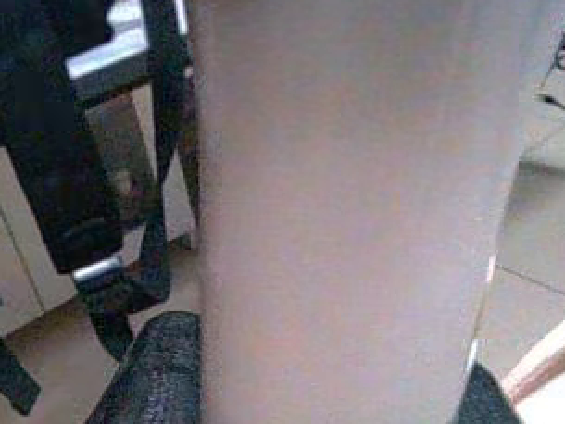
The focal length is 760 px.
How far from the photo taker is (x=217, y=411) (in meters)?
0.059

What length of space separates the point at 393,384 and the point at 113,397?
2.9cm

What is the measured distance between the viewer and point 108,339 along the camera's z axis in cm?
46.0

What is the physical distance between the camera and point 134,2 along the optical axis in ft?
1.842

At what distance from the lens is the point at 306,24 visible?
5.4 cm

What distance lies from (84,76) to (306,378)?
0.446m

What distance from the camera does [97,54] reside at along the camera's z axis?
0.493 meters

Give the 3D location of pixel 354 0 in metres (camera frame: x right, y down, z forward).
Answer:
(0.005, -0.014, 0.052)

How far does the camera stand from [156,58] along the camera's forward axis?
0.489 meters

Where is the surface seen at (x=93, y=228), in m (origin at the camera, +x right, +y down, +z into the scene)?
(-0.104, 0.009, 0.408)

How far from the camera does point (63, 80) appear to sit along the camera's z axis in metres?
0.364

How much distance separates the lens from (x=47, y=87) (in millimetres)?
361

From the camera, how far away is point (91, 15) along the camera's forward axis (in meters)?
0.489

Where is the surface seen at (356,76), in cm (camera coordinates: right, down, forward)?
(0.5, -0.9, 5.4)
